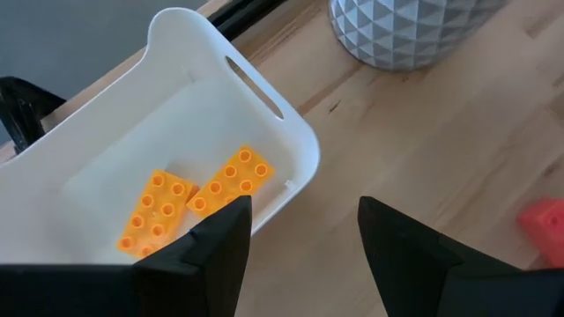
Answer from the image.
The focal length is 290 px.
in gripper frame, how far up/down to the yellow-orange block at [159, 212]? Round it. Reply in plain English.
The gripper's vertical error to the yellow-orange block at [159, 212], expressed in its own frame, is 5cm down.
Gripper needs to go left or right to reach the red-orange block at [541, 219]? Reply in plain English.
The side of the gripper that the red-orange block at [541, 219] is on is the right.
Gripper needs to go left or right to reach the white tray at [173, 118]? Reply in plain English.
The side of the gripper that the white tray at [173, 118] is on is the left.
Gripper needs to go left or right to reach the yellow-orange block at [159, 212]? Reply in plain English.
The side of the gripper that the yellow-orange block at [159, 212] is on is the left.
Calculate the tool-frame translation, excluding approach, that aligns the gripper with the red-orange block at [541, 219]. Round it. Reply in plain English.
The alignment correction needed for the red-orange block at [541, 219] in the gripper's frame is 20cm right and 7cm down.
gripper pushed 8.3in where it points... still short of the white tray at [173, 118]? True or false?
false
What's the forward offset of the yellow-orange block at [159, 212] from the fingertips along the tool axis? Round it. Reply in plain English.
In the pointing direction, the distance still to close between the jaws and the yellow-orange block at [159, 212] is 9cm.
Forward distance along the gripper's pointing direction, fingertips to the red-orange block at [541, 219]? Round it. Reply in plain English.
The remaining forward travel before the fingers are even with the red-orange block at [541, 219] is 10cm.
